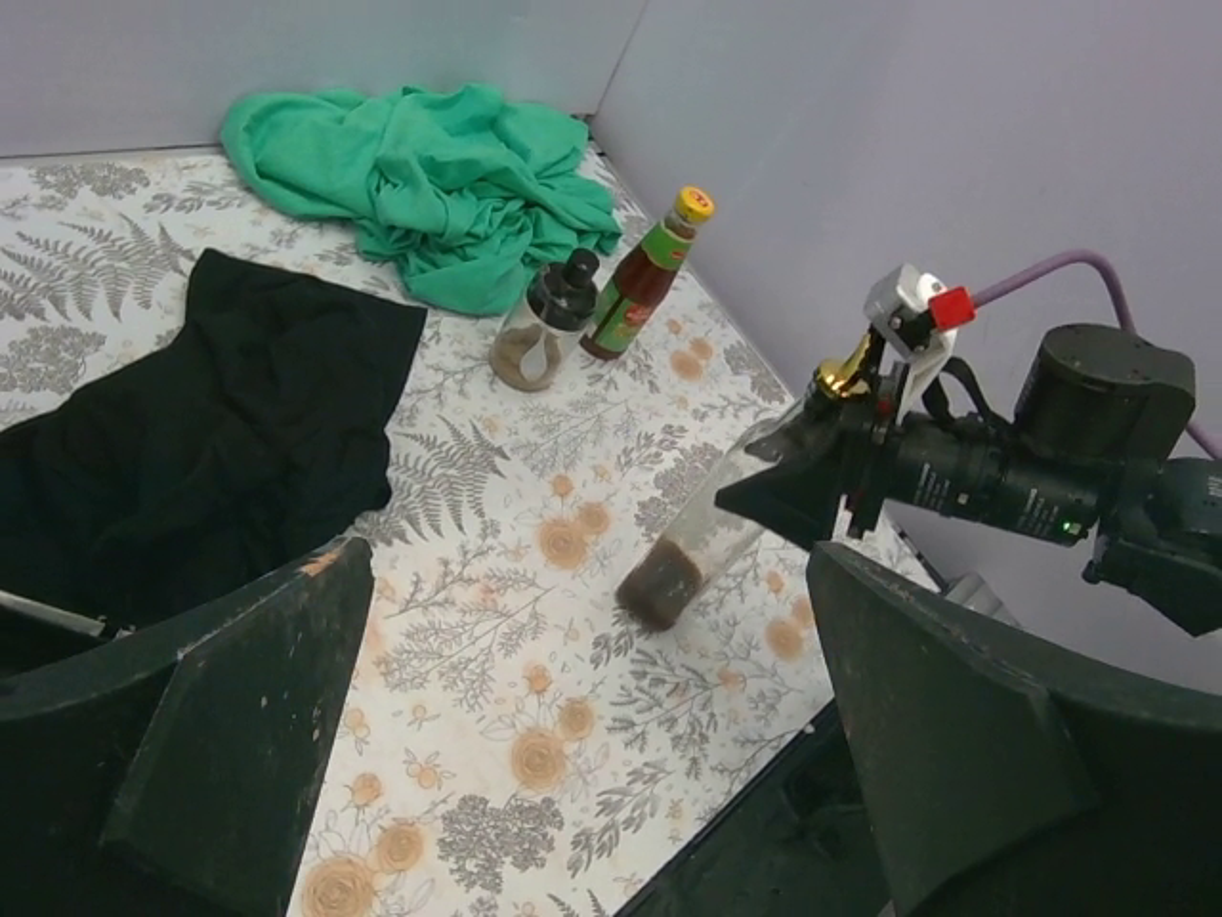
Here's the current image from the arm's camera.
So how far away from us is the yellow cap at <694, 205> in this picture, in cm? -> 61 centimetres
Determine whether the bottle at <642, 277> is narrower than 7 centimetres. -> yes
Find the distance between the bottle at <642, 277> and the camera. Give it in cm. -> 67 centimetres
